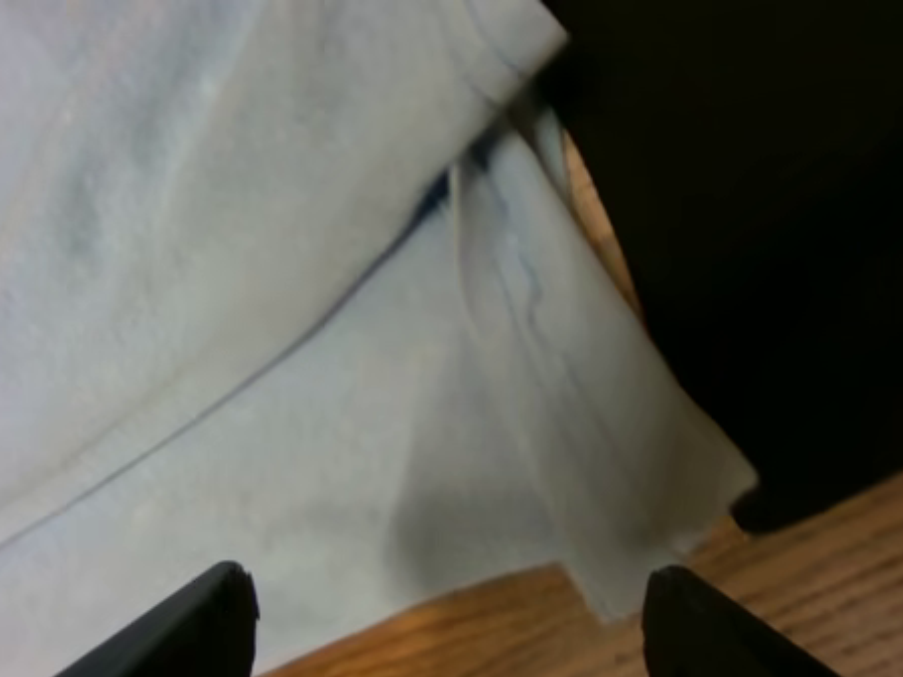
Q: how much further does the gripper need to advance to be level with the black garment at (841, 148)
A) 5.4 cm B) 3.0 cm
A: A
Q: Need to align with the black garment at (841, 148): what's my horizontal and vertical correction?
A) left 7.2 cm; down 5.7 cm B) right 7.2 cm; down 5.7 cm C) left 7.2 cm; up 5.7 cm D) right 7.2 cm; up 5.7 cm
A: D
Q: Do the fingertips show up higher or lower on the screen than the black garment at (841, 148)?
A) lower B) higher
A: A
